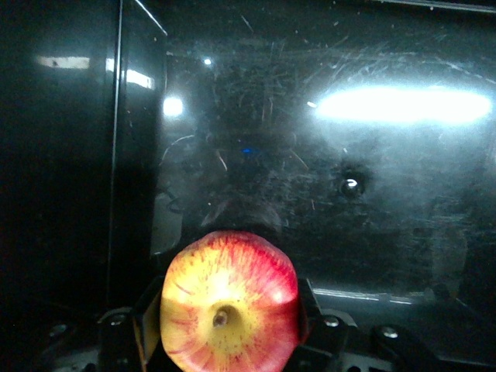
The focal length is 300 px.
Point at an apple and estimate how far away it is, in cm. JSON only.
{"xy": [229, 305], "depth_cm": 12.9}
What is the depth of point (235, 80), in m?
0.178
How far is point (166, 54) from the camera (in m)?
0.177
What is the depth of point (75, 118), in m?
0.183
